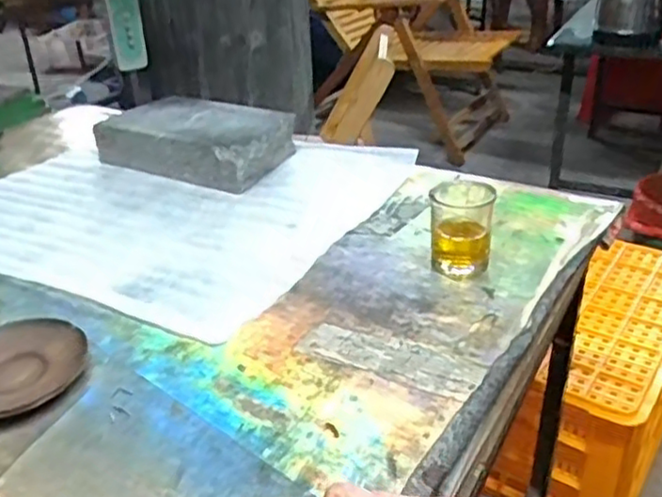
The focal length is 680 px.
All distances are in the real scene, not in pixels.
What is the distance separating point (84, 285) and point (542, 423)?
2.135ft

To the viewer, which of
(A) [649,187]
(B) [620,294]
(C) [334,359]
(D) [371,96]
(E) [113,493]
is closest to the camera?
(E) [113,493]

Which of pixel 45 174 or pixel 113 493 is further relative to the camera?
pixel 45 174

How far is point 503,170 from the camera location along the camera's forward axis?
2382 millimetres

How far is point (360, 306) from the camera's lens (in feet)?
2.02

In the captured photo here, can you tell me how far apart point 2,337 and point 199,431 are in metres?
0.21

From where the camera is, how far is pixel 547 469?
1.00 metres

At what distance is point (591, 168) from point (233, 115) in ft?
6.30

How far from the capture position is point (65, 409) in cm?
51.1

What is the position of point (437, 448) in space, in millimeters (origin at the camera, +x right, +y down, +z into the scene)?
(70, 132, 447)

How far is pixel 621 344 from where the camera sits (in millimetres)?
1024

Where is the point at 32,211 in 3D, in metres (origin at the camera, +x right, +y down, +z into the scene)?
(-0.354, -0.044, 0.805)

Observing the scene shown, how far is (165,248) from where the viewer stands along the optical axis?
0.71 meters

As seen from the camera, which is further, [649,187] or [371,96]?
[649,187]

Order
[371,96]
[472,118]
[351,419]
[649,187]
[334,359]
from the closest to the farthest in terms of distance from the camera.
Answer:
[351,419]
[334,359]
[371,96]
[649,187]
[472,118]

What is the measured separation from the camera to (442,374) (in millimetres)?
532

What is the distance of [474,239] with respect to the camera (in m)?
0.64

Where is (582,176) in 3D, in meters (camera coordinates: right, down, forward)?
(0.756, -0.216, 2.039)

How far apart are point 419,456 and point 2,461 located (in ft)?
0.95

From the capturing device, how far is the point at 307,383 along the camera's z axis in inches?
20.78

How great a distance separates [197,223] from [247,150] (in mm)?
123

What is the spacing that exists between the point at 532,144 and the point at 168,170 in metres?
1.81

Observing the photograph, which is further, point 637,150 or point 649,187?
point 637,150
